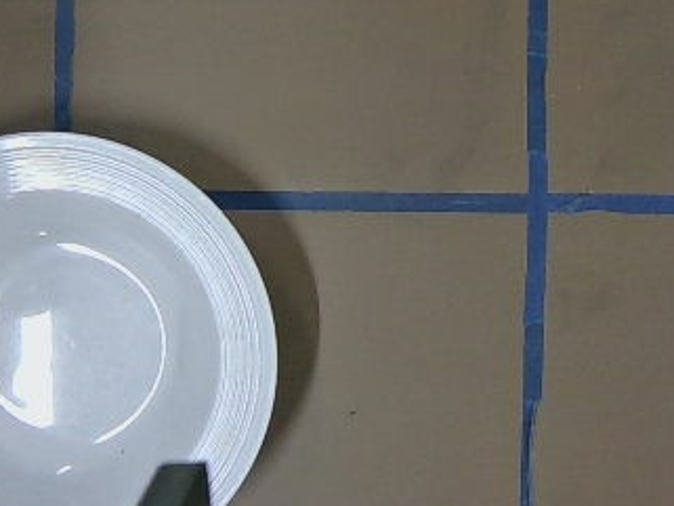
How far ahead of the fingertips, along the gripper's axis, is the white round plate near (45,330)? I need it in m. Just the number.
0.330

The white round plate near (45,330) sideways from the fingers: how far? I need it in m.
left by 0.210

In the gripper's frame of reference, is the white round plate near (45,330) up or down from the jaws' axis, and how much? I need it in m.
down by 0.084

